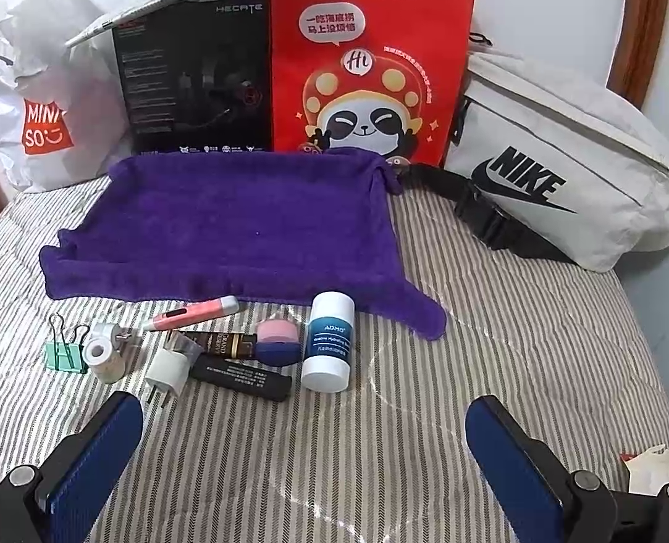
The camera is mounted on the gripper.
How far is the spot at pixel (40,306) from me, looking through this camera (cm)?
31.4 cm
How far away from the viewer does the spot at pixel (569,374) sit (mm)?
304 mm
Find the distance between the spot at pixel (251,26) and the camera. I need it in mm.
374 mm
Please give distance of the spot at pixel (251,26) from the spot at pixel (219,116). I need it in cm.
13.3 cm
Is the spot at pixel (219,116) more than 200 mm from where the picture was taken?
Yes
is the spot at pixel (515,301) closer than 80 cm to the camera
Yes
